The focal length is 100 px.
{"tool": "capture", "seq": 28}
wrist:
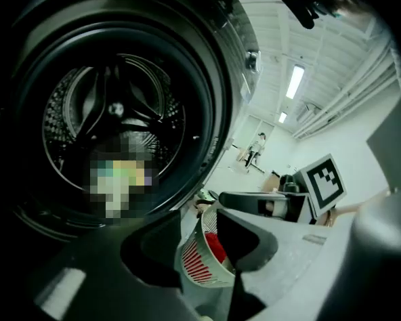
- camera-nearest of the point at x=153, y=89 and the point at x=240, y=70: The point at x=240, y=70
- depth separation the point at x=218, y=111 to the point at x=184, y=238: 9 in
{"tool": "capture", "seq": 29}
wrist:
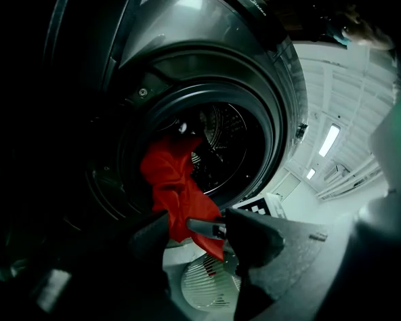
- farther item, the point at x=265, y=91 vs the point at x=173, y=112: The point at x=265, y=91
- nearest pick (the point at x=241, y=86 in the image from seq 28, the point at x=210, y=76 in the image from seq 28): The point at x=210, y=76 in the image from seq 28
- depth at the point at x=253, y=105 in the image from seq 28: 159 in
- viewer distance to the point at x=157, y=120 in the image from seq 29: 5 in
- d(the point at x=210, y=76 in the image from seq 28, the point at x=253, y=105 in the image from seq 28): 203 in
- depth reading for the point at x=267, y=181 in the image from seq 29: 12 in
